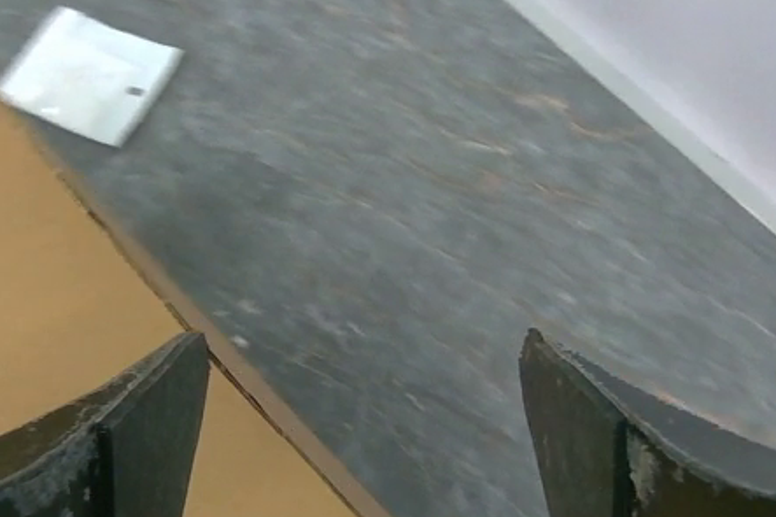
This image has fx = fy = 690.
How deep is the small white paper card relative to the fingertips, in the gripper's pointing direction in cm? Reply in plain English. About 35 cm.
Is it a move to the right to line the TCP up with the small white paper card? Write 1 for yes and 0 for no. 0
